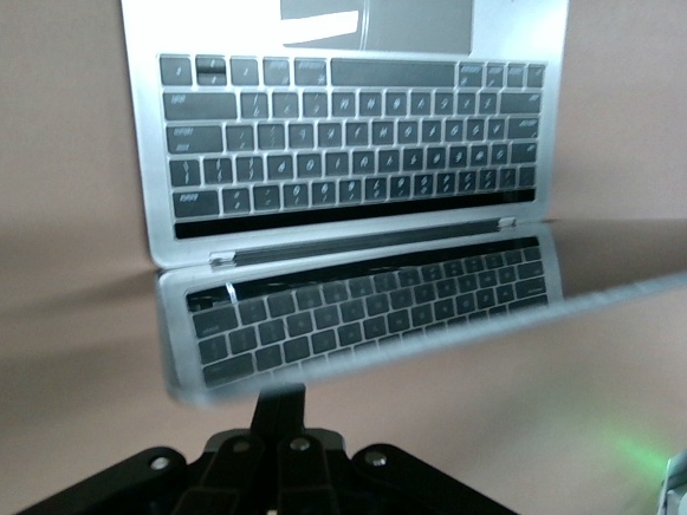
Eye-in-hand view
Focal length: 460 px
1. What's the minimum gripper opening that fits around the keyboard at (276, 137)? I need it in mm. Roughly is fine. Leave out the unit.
98
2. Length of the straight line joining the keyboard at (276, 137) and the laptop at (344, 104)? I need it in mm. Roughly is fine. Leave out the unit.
48
